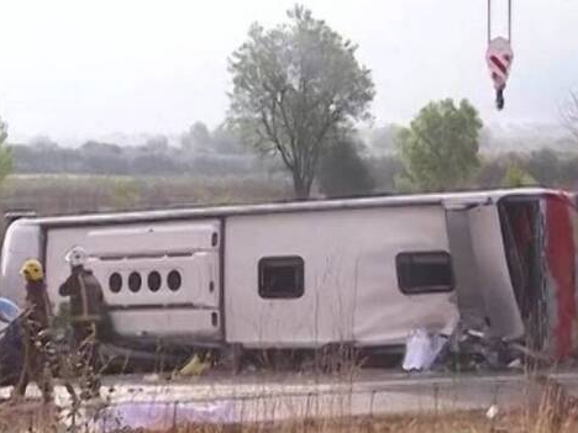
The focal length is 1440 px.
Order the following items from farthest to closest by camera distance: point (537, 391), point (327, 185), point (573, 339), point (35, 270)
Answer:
1. point (327, 185)
2. point (573, 339)
3. point (35, 270)
4. point (537, 391)

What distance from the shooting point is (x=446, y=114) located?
45709 mm

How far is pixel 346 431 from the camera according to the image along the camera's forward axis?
863 centimetres

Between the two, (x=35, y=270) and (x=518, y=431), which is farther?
(x=35, y=270)

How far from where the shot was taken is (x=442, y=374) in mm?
16510

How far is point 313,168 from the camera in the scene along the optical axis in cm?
4424

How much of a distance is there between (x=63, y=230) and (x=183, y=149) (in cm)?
4637

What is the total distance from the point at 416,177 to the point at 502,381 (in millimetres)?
30769

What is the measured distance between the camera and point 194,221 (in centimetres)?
1869

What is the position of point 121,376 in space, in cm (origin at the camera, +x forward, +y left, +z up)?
(1236, 143, -137)

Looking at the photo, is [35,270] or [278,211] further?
[278,211]

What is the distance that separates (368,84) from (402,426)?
36426 millimetres

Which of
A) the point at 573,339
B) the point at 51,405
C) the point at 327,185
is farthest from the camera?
the point at 327,185

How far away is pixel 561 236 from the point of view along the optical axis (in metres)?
17.0

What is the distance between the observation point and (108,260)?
19.2m

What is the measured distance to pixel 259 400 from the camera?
30.4ft

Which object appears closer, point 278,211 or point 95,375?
point 95,375

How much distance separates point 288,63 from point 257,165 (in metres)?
3.70

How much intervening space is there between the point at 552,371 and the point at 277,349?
7.25 m

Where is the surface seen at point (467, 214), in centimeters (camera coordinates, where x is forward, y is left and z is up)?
(1727, -214, 3)

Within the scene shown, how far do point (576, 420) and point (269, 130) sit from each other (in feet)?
124

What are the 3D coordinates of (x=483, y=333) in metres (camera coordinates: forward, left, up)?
(17.15, -2.32, -1.40)

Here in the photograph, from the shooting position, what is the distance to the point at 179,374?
38.1 ft
